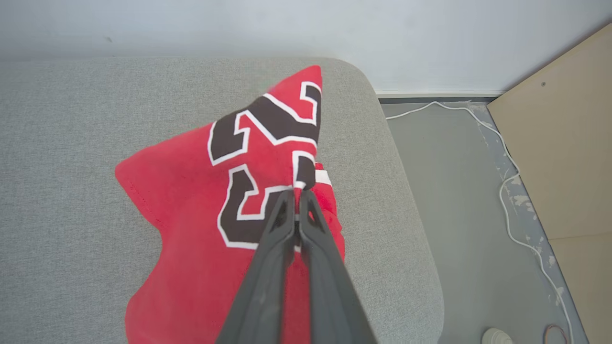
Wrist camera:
pixel <80, 183> depth from viewpoint (cm): 25
depth of pixel <131, 34> (cm): 42
closer to viewer pixel <86, 218> vs pixel <162, 95>: pixel <86, 218>
pixel <381, 115> distance to camera (cm): 42
more remote of pixel <497, 73> and pixel <120, 157>: pixel <497, 73>
